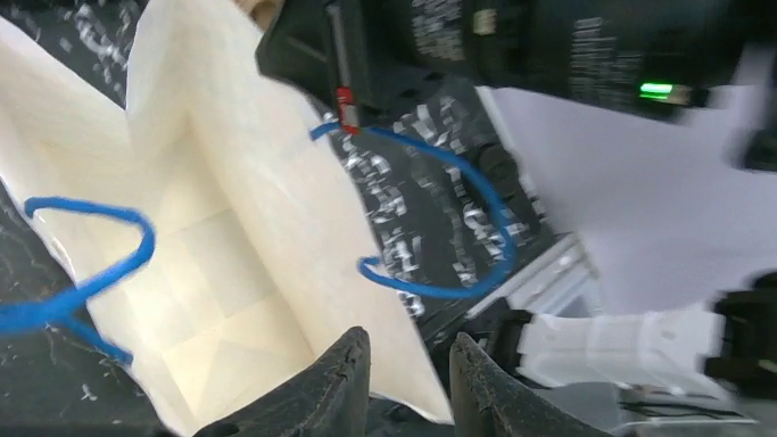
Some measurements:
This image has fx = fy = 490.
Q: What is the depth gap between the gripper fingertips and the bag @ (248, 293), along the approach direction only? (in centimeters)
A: roughly 22.7 centimeters
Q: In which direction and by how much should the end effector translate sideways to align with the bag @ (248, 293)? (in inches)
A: left 6.6 inches
